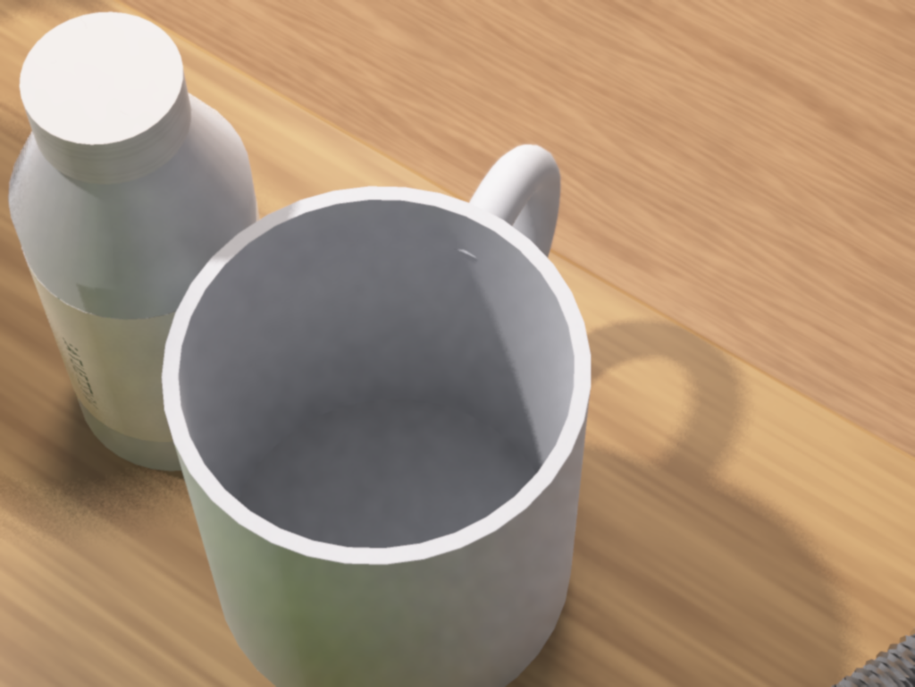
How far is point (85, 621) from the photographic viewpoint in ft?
1.470

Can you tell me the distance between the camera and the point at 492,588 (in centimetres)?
38.5

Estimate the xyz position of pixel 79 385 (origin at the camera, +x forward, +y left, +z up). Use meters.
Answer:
(0.445, 0.082, -0.009)

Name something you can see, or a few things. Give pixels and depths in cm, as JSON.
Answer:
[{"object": "mug", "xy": [387, 431], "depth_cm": 46.6}]

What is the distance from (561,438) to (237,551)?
0.064m

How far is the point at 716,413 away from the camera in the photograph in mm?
472

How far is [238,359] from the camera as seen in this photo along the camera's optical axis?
1.377ft

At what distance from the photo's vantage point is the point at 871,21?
133.2cm

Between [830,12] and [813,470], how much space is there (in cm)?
91.9

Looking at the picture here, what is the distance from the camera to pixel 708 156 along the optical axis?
128.1 cm

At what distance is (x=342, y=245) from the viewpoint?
0.410 m

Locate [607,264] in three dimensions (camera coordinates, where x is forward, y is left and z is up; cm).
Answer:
(124.3, -9.1, 4.8)

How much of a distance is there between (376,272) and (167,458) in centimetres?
7.5

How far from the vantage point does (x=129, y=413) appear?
0.443 m

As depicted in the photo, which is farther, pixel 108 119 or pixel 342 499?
pixel 342 499

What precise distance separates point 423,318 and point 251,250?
53 millimetres

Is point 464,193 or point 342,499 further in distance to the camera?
point 464,193

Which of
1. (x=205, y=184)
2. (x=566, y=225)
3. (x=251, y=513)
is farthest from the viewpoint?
(x=566, y=225)
